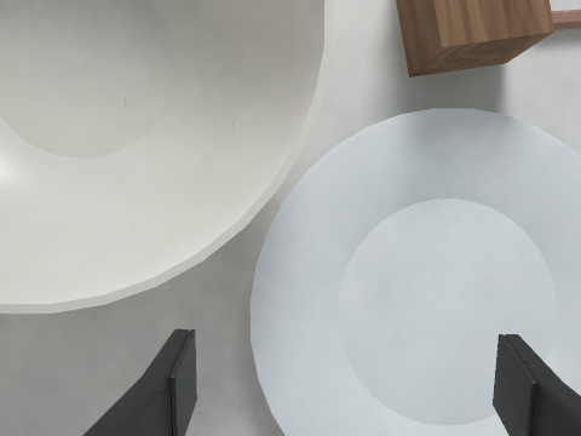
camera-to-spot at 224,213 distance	23.5 cm.
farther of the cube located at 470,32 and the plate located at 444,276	The plate.
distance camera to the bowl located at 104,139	27.8 cm.
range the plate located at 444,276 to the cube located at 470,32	10.5 cm.
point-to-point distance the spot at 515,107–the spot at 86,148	19.1 cm.
